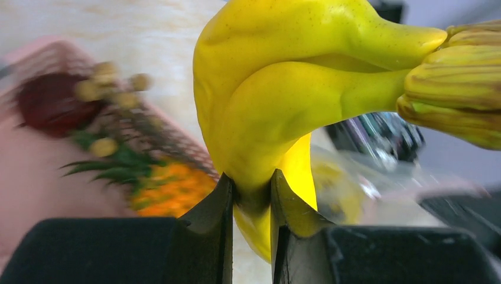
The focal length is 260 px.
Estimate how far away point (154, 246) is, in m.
0.036
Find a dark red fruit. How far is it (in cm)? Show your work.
Pixel: (54, 112)
Endpoints: (42, 75), (73, 129)
Size in the image = √((73 − 42)² + (129 − 75)²) = 62 px
True size ≈ 6.6 cm
Depth = focal length × true size ÷ size in the image = 260 × 6.6 ÷ 62 = 27.7 cm
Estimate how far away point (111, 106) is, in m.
0.292
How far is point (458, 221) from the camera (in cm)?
24.7
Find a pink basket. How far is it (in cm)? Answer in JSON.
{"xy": [41, 196], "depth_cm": 29.5}
